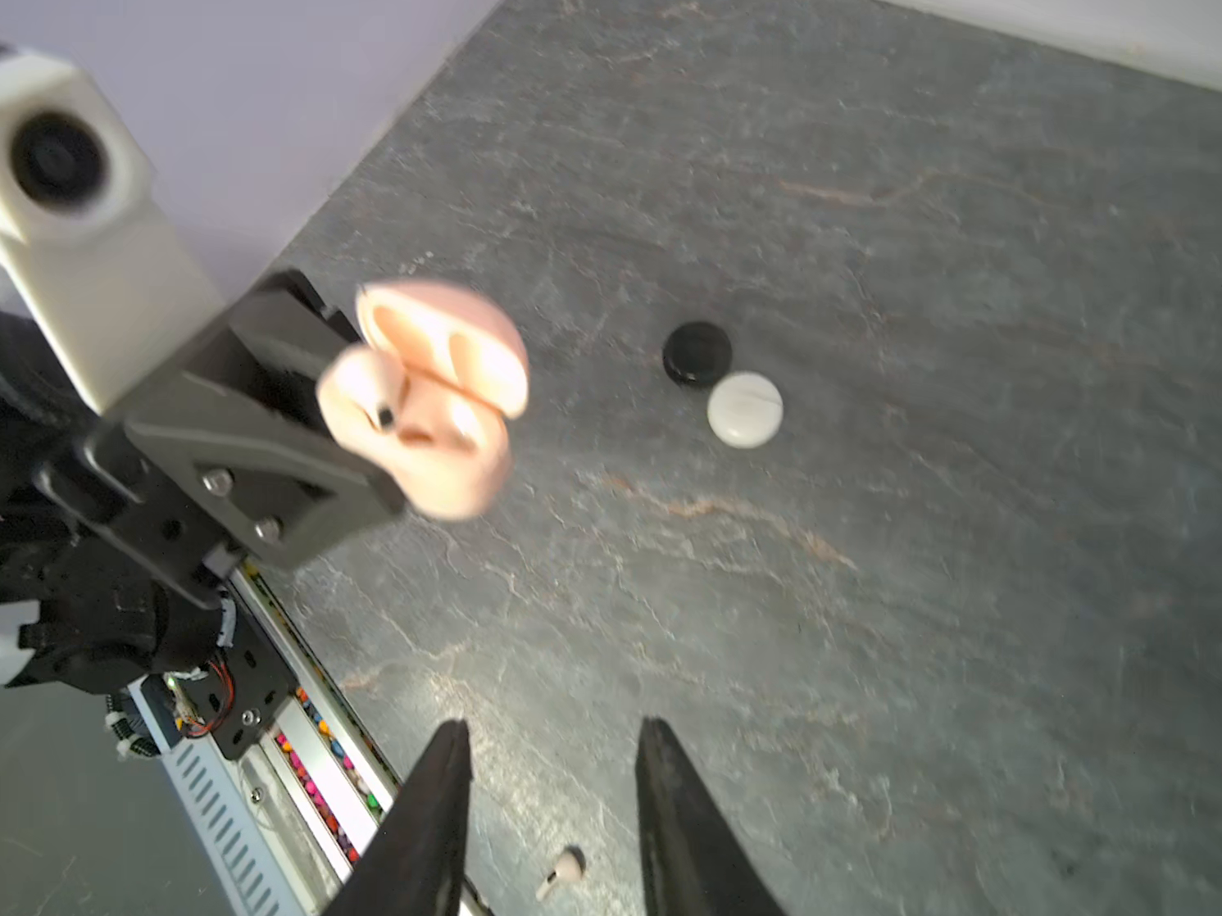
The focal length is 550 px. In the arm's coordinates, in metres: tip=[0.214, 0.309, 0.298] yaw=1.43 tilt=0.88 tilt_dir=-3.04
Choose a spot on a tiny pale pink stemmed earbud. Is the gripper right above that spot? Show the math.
Tiny pale pink stemmed earbud: pixel (564, 867)
Where the gripper would land: (672, 691)
Error right in the picture ≈ -0.073 m
Error up in the picture ≈ -0.093 m
Picture right, in the arm's axes = (cos(yaw), sin(yaw)) = (cos(1.43), sin(1.43)) = (0.140, 0.990)
Picture up, in the arm's axes = (-sin(yaw), cos(yaw)) = (-0.990, 0.140)
Move = error right × picture right + error up × picture up = -0.073 × (0.140, 0.990) + (-0.093) × (-0.990, 0.140) = (0.082, -0.085) m
New position = tip + move = (0.214, 0.309) + (0.082, -0.085) = (0.296, 0.224) m
Distance to move = √(0.082² + (-0.085)²) = 0.118 m
Lined up (within 0.02 m)? 0.118 ≥ 0.02, so no
